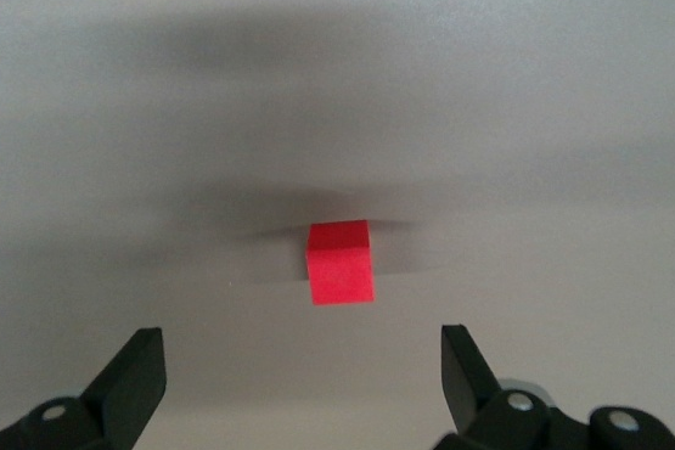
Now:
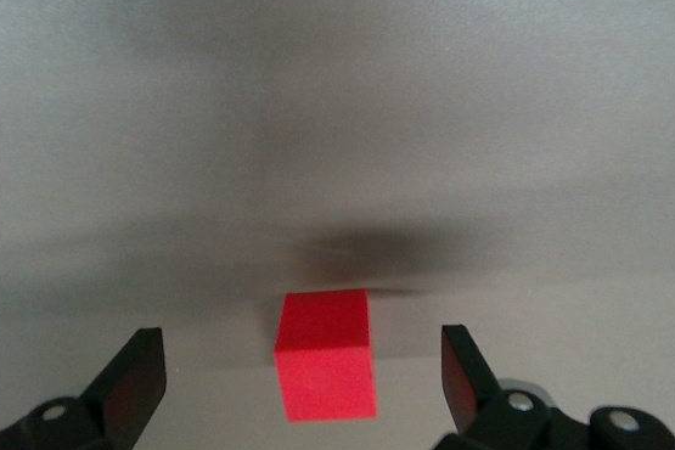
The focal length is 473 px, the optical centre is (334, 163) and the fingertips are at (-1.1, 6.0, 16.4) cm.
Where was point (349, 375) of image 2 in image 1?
[356, 268]
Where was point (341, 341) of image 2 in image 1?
[348, 245]
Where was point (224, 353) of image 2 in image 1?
[261, 269]
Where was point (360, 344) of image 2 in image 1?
[364, 246]
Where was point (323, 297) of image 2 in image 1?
[335, 225]
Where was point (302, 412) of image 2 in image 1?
[322, 297]
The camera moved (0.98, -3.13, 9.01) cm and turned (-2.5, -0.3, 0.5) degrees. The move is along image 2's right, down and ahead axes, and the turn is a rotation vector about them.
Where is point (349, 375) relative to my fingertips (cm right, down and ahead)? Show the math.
Match in image 1: (356, 268)
Lens distortion: small
Without the rotation = (356, 268) rotated by (2.5, 0.3, -0.5) degrees = (359, 246)
Shift in y = 246 - 375 = -129 px
Pixels from centre = 246 - 163 = 83 px
Depth = (focal length * move down - pixels from centre * move ahead) / shift = (473 * (-3.13) - 83 * 9.01) / (-129) = (-1480.49 - 747.83) / (-129) = -2228.32 / (-129) = 17.3 cm
Right of the camera = (x - centre x) * depth / focal length = (349 - 334) * 17.3 / 473 = 0.5 cm
Down from the camera = (y - centre y) * depth / focal length = (375 - 163) * 17.3 / 473 = 7.8 cm
From the fingertips = (right, down, depth) - fingertips = (0.5, 7.8, 17.3) - (-1.1, 6.0, 16.4) = (1.6, 1.8, 0.9) cm
If I closed now, would that point be between the fingertips? no
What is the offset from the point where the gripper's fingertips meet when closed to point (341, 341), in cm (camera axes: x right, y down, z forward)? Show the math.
Match in image 1: (348, 245)
Lens distortion: small
Without the rotation = (348, 245) rotated by (2.5, 0.3, -0.5) degrees = (351, 224)
Shift in y = 224 - 341 = -117 px
Pixels from centre = 224 - 163 = 61 px
Depth = (focal length * move down - pixels from centre * move ahead) / shift = (473 * (-3.13) - 61 * 9.01) / (-117) = (-1480.49 - 549.61) / (-117) = -2030.1 / (-117) = 17.4 cm
Right of the camera = (x - centre x) * depth / focal length = (341 - 334) * 17.4 / 473 = 0.3 cm
Down from the camera = (y - centre y) * depth / focal length = (341 - 163) * 17.4 / 473 = 6.5 cm
From the fingertips = (right, down, depth) - fingertips = (0.3, 6.5, 17.4) - (-1.1, 6.0, 16.4) = (1.4, 0.5, 1.0) cm
If I closed now, would that point be between the fingertips? maybe
